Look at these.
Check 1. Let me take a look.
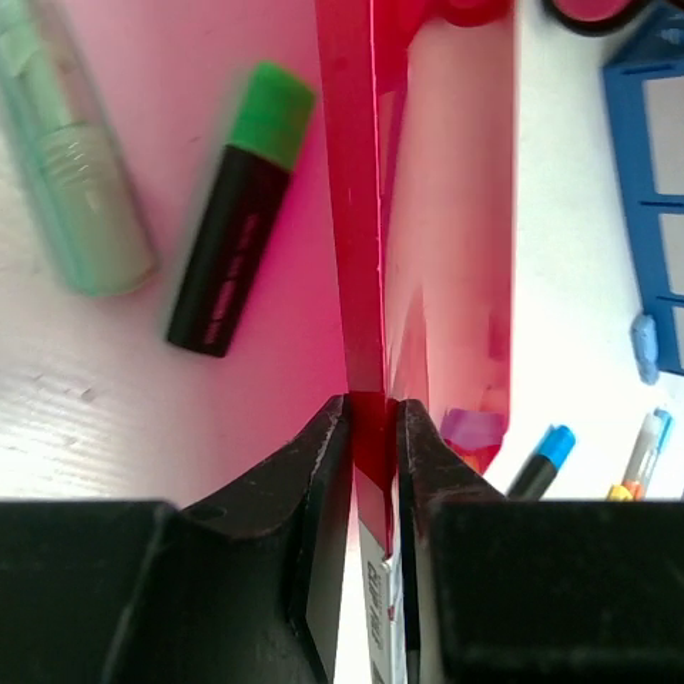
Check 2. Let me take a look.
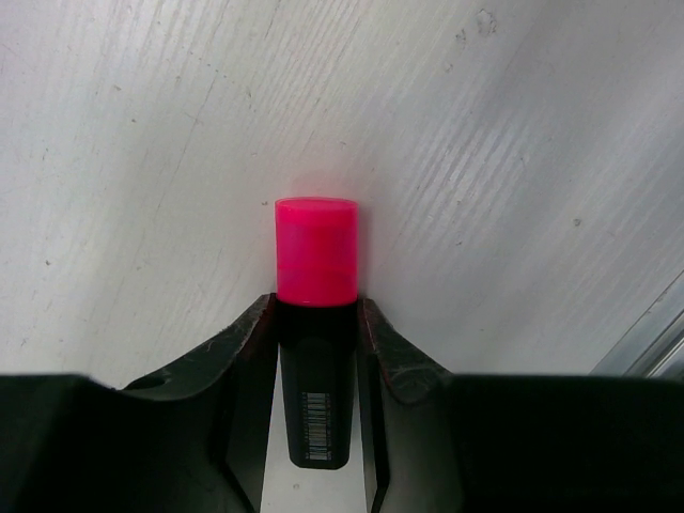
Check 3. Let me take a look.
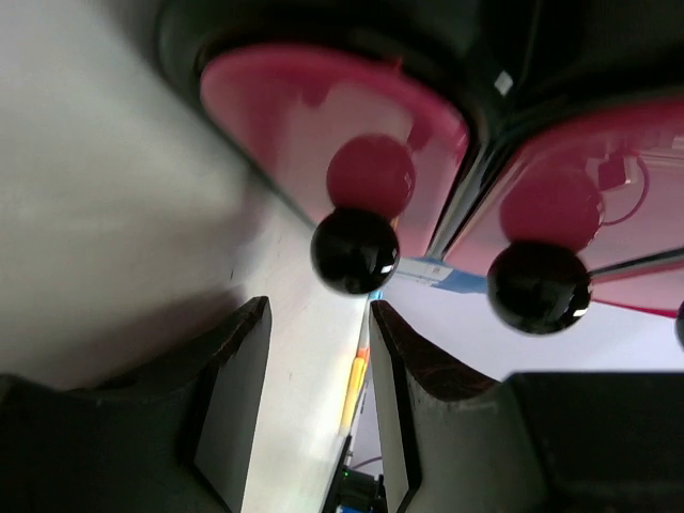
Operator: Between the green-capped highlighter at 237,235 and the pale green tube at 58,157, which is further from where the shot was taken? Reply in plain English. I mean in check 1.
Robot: The green-capped highlighter is the farther one.
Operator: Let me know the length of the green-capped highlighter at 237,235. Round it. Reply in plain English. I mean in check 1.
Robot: About 4 inches.
